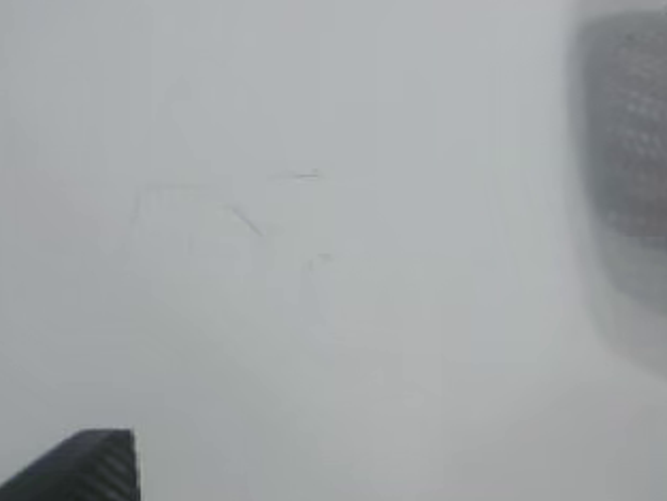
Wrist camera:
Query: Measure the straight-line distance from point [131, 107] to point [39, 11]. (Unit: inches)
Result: Around 3.1 inches.
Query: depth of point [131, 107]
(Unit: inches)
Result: 19.6 inches or so.
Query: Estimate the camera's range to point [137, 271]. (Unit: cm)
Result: Around 44.1 centimetres.
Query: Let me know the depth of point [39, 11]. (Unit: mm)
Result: Approximately 539 millimetres.
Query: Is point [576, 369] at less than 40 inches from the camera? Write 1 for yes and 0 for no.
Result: 1
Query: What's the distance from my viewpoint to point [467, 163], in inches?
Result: About 18.5 inches from the camera.
